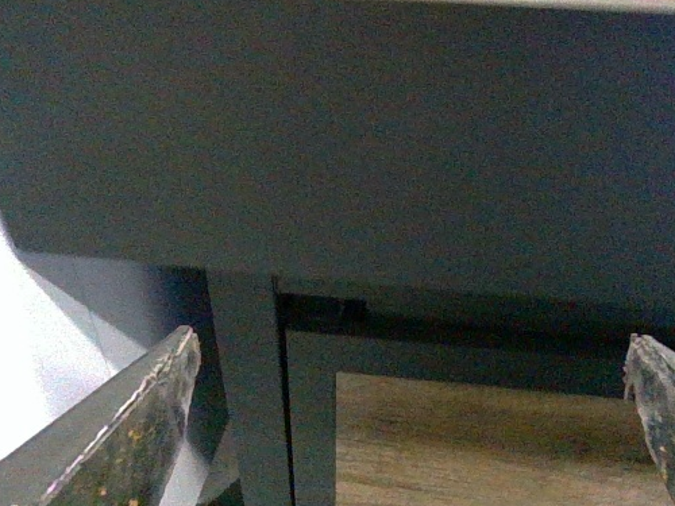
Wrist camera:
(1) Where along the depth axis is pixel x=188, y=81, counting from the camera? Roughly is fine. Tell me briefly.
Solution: The camera is separated from pixel x=188, y=81 by 17 cm.
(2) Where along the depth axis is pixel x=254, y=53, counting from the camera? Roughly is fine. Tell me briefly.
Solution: The camera is separated from pixel x=254, y=53 by 16 cm.
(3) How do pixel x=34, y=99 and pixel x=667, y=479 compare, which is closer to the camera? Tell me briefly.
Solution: From the camera's viewpoint, the closer of pixel x=34, y=99 and pixel x=667, y=479 is pixel x=667, y=479.
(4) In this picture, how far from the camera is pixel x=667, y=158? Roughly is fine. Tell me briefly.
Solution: Pixel x=667, y=158 is at a depth of 16 cm.
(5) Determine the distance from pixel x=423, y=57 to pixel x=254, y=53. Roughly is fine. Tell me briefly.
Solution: distance from pixel x=423, y=57 to pixel x=254, y=53 is roughly 5 cm
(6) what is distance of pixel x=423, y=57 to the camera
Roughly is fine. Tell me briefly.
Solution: The depth of pixel x=423, y=57 is 15 cm.
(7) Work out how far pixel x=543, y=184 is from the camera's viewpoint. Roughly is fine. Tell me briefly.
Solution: The distance between the lens and pixel x=543, y=184 is 17 cm.
